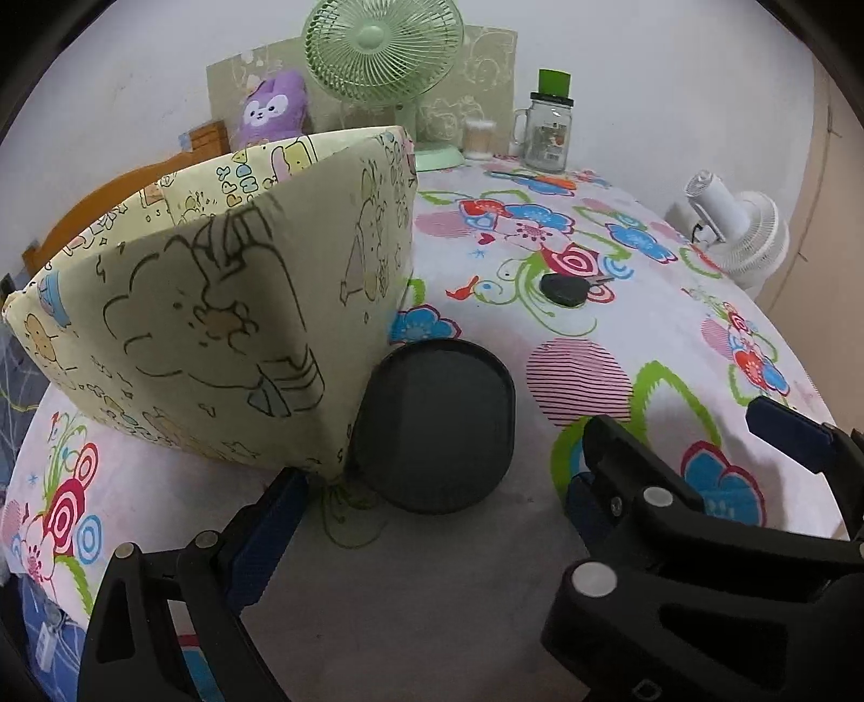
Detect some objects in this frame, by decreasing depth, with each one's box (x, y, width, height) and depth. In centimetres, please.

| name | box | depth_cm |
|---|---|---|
| glass mason jar mug | [511, 92, 62, 81] | 41.6 |
| black car key | [539, 273, 74, 35] | 19.6 |
| black oval tray | [351, 339, 164, 176] | 12.1 |
| yellow cartoon storage box | [4, 127, 413, 351] | 5.3 |

